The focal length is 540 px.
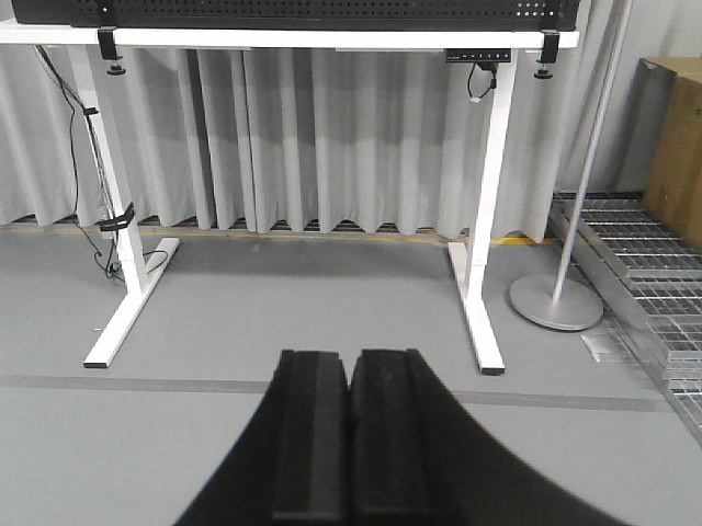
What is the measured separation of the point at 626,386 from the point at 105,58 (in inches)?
57.21

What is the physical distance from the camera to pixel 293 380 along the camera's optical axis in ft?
0.344

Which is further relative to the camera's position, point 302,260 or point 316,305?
point 302,260

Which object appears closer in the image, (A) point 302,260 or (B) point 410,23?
(B) point 410,23

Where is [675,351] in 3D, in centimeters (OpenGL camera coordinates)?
(81.0, -26.6, -136.4)

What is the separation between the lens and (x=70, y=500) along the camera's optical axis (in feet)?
3.627

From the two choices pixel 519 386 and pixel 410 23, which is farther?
pixel 519 386

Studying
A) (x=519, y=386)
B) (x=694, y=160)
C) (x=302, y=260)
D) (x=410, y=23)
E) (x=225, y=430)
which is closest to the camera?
(x=410, y=23)

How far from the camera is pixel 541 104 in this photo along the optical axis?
1.860 meters

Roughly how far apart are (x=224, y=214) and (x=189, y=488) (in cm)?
112.3

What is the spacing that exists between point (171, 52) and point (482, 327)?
4.348ft

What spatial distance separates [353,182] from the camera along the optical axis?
202.6 cm

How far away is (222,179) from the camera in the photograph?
6.492 ft

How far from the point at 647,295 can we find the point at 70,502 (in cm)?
151.6

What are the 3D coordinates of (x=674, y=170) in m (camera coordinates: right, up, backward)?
(1.024, 0.237, -1.730)

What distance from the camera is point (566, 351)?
60.60 inches

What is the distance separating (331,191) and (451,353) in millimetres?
783

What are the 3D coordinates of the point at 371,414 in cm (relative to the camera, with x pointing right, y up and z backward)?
(0.4, -3.0, -9.6)

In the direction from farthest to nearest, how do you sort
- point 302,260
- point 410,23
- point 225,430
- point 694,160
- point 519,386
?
1. point 302,260
2. point 694,160
3. point 519,386
4. point 225,430
5. point 410,23

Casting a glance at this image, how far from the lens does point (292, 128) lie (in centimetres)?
188.6

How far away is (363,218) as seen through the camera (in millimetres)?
2066

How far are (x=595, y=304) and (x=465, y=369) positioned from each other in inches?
20.72

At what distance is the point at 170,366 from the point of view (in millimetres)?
1469
